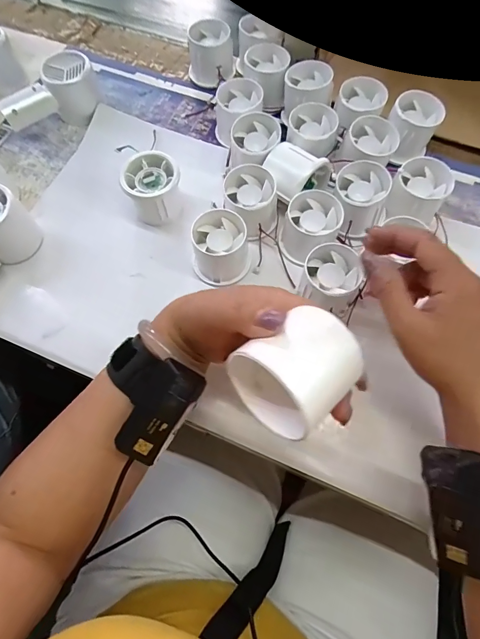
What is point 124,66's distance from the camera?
49.4cm

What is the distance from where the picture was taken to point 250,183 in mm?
368

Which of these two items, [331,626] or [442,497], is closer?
[442,497]

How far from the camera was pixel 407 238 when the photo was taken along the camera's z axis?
10.40 inches

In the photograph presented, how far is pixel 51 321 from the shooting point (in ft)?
1.21

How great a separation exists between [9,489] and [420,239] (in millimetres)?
336

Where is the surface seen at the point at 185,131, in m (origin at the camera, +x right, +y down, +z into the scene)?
(-0.065, -0.225, 0.449)

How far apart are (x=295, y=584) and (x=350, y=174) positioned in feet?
1.43

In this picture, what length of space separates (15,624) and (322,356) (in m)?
0.24

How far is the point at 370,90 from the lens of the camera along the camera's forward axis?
40.7 centimetres

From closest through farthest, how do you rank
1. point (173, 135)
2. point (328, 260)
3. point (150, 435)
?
point (150, 435), point (328, 260), point (173, 135)

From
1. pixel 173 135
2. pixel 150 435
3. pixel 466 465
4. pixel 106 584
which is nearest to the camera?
pixel 466 465

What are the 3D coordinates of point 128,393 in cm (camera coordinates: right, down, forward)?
(-8.0, 5.2, 26.7)

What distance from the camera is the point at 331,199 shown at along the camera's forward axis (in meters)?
0.35

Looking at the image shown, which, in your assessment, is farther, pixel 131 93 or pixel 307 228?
pixel 131 93

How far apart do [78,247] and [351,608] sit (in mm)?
474

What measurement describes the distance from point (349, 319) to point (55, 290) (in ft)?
0.96

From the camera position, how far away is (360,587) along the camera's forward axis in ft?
1.33

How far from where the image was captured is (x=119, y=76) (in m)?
0.49

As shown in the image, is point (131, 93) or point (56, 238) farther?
point (131, 93)

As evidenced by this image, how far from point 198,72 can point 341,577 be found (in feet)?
2.02

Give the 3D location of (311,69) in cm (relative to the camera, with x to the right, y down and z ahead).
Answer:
(7.9, -27.7, 41.4)

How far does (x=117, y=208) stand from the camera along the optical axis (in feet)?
1.33
